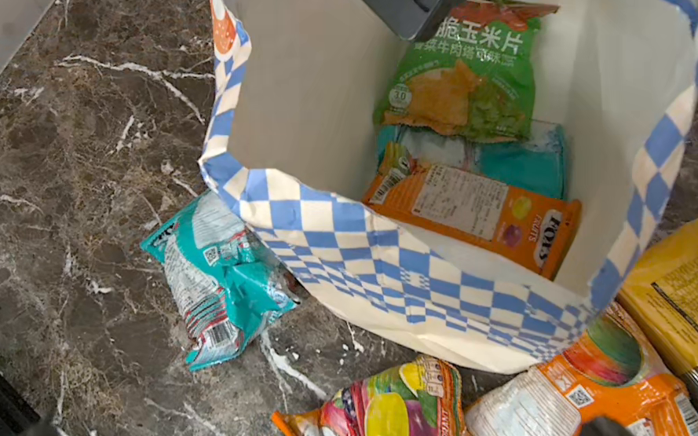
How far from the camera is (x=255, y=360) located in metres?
0.448

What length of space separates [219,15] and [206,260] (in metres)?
0.204

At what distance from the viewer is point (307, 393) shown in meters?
0.431

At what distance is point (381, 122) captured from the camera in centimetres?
46.1

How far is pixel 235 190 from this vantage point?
7.77 inches

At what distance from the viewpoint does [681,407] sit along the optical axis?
1.092 ft

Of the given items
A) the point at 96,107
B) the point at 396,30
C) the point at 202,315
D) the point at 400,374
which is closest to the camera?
the point at 396,30

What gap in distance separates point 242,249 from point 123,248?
0.176 metres

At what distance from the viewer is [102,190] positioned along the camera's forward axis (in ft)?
1.744

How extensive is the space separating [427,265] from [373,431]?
0.190m

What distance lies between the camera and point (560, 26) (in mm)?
448

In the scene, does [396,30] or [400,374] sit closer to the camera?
[396,30]

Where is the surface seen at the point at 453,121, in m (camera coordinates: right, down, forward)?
(0.087, -0.079, 0.447)

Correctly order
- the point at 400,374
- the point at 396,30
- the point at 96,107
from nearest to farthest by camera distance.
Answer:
the point at 396,30 → the point at 400,374 → the point at 96,107

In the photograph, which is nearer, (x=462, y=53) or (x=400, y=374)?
(x=400, y=374)

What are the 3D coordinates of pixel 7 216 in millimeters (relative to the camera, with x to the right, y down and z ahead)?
(-368, -3, 550)

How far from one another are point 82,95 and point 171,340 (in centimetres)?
29.4

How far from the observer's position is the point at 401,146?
1.448 ft

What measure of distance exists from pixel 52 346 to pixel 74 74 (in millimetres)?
288

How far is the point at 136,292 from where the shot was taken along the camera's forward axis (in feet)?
1.609

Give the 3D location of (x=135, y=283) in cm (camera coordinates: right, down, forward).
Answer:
(-20.1, 5.4, 49.3)

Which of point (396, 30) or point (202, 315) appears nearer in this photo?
point (396, 30)

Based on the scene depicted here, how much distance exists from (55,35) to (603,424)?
70.5 centimetres
